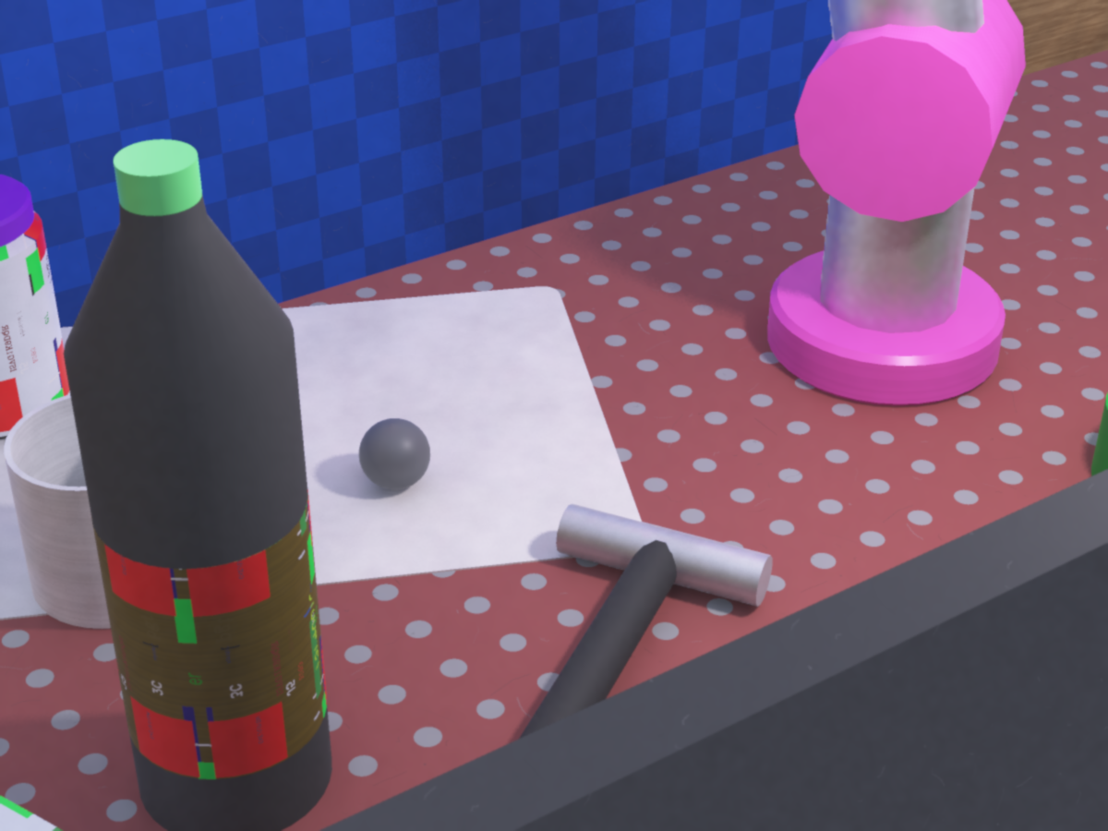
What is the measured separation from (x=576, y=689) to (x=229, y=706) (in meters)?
0.170

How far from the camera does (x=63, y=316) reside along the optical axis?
4.714ft

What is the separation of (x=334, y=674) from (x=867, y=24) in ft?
1.485

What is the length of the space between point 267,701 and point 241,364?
16.3 centimetres

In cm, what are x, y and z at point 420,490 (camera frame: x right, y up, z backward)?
(-7.4, -4.2, -101.0)

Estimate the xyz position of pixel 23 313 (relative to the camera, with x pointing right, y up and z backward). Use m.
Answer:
(-0.296, 0.057, -1.012)

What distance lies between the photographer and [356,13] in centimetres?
145.4

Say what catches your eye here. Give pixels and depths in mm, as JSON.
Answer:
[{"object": "hammer", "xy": [637, 596], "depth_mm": 897}, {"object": "bottle", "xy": [200, 511], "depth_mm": 694}]

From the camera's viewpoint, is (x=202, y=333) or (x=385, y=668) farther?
(x=385, y=668)

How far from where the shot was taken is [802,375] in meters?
1.099

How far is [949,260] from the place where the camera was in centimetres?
107.1

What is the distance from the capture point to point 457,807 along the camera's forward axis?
34.6 centimetres

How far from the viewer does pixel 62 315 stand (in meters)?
1.436

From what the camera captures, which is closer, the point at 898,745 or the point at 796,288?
the point at 898,745

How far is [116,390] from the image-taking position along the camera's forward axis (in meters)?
0.668

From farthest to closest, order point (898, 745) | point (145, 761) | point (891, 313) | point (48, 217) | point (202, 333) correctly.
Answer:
1. point (48, 217)
2. point (891, 313)
3. point (145, 761)
4. point (202, 333)
5. point (898, 745)

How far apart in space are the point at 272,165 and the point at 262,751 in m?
0.794

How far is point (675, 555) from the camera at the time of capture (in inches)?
36.52
